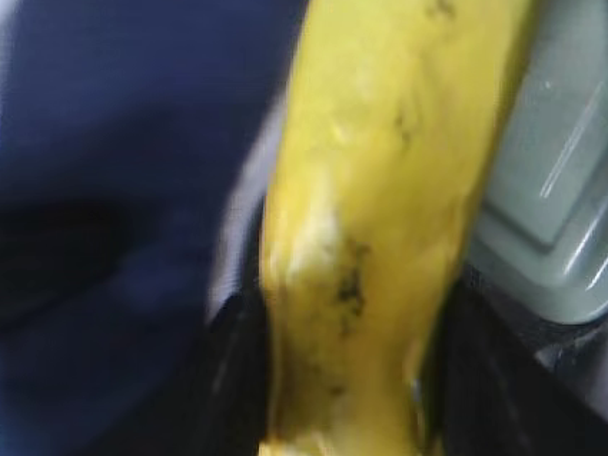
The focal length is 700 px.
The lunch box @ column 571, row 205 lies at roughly 5.3 inches from the camera.
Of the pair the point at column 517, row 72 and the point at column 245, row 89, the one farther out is the point at column 245, row 89.
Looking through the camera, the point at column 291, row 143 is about 4.4 inches away.
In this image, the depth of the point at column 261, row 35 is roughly 6.0 inches.
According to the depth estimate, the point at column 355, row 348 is 4.4 inches from the camera.
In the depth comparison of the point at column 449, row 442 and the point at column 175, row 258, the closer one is the point at column 449, row 442.
